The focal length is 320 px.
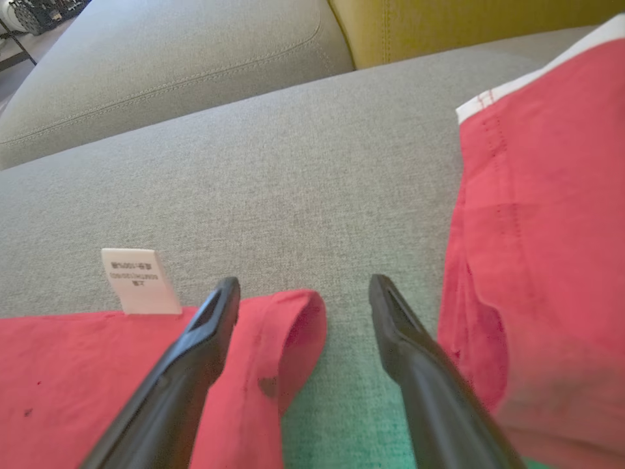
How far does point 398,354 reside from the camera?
76 mm

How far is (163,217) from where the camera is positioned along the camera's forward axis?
0.181 meters

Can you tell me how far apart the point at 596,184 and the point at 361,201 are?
3.44 inches

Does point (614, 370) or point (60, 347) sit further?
point (60, 347)

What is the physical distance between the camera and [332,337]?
122mm

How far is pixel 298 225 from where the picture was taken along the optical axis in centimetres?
15.8

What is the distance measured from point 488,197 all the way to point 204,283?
127 millimetres

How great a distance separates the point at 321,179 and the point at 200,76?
1.089 ft

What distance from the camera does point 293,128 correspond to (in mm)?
218

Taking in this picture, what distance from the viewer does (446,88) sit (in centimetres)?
21.9

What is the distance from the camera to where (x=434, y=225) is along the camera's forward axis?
145 millimetres

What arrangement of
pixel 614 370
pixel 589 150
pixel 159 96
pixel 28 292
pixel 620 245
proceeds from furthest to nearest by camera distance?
pixel 159 96 → pixel 28 292 → pixel 589 150 → pixel 620 245 → pixel 614 370

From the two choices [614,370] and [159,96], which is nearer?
[614,370]

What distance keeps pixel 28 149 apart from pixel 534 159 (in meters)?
0.591

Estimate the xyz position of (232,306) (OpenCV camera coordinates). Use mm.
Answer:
(-24, 22, 94)

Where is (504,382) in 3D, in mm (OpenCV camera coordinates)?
(51, 39, 83)

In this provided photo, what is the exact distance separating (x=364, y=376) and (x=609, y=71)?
142 millimetres

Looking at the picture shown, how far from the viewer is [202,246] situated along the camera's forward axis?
0.527 ft

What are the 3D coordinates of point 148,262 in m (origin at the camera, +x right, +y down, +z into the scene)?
(-0.062, 0.010, 0.117)

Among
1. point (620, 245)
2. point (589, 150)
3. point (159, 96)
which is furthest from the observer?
point (159, 96)

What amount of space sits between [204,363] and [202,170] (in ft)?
0.514

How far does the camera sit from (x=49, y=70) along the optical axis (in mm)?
489

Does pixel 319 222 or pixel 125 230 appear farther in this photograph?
pixel 125 230
